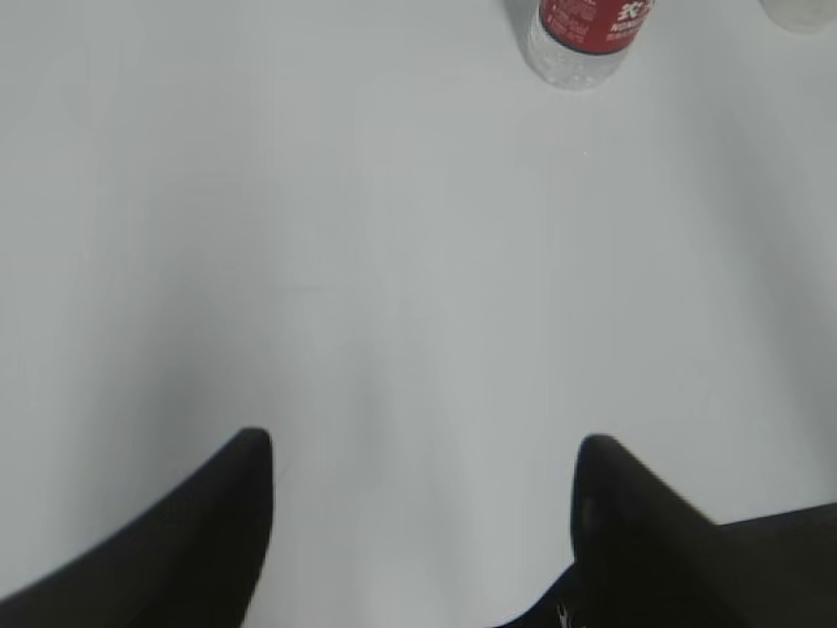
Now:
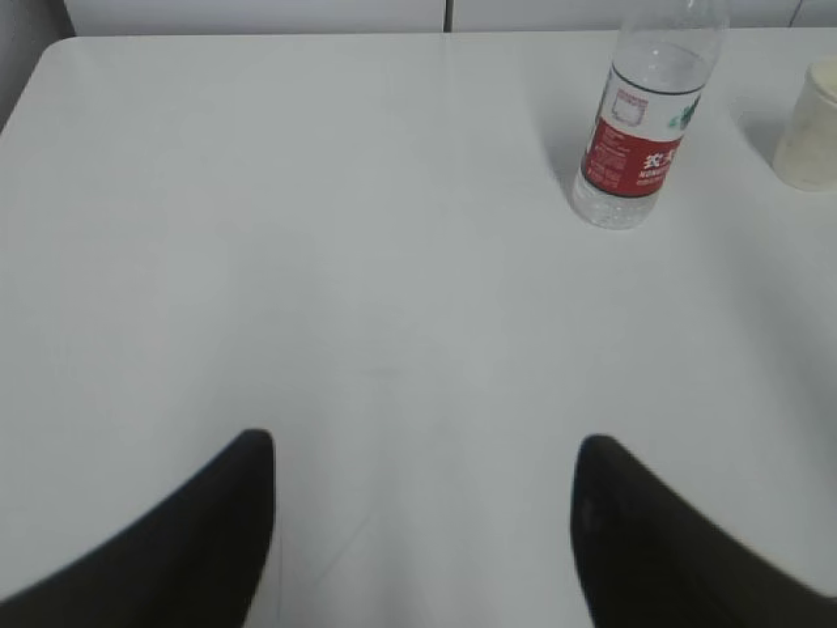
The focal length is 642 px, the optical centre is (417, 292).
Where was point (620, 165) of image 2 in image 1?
[589, 15]
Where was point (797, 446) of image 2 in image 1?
[752, 353]
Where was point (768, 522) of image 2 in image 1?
[716, 439]
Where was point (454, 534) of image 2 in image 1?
[393, 476]
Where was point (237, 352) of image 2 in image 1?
[126, 271]
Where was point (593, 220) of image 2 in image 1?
[551, 78]
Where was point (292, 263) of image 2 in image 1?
[184, 146]
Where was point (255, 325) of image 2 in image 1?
[146, 233]
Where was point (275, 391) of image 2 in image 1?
[178, 320]
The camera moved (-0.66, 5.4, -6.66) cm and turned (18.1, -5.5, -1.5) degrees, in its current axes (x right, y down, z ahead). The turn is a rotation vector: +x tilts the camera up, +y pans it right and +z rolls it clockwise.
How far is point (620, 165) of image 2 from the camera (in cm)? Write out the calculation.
In image 1: (589, 15)
Lens distortion: small
Corrected for the turn = (589, 15) rotated by (-18.1, 5.5, 1.5) degrees = (645, 234)
Disparity in y = 234 - 165 = 69 px
Pixels from centre = 234 - 292 = -58 px
Depth = (focal length × move down - pixels from centre × move ahead) / disparity = (642 × 5.4 - (-58) × (-6.66)) / 69 = (3466.8 - 386.28) / 69 = 3080.52 / 69 = 44.6 cm
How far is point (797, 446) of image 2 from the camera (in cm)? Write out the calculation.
In image 1: (752, 353)
Lens distortion: small
Corrected for the turn = (752, 353) rotated by (-18.1, 5.5, 1.5) degrees = (866, 594)
Disparity in y = 594 - 446 = 148 px
Pixels from centre = 594 - 292 = 302 px
Depth = (focal length × move down - pixels from centre × move ahead) / disparity = (642 × 5.4 - 302 × (-6.66)) / 148 = (3466.8 - (-2011.32)) / 148 = 5478.12 / 148 = 37.0 cm
